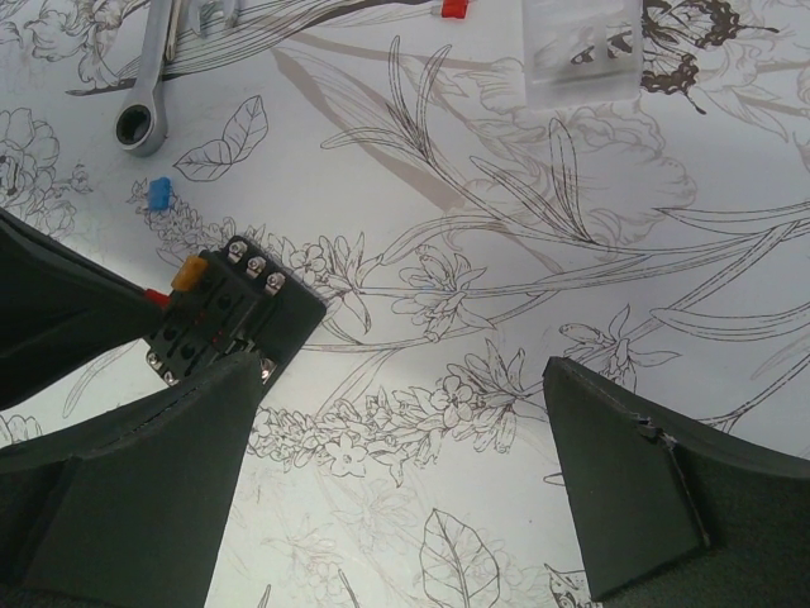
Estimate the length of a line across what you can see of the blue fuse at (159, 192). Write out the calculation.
Physical size ≈ 2.0 cm
Edges: (159, 177), (159, 210)
Size in the image = 210 − 177 = 33 px
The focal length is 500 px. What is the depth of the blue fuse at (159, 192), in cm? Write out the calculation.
Distance from the camera = focal length × physical size / size in the image = 500 × 2.0 / 33 = 30.3 cm
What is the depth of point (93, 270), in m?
0.21
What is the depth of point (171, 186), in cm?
29.3
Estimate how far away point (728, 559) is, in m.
0.07
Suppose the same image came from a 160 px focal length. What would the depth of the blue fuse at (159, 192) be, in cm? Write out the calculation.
Distance from the camera = focal length × physical size / size in the image = 160 × 2.0 / 33 = 9.7 cm
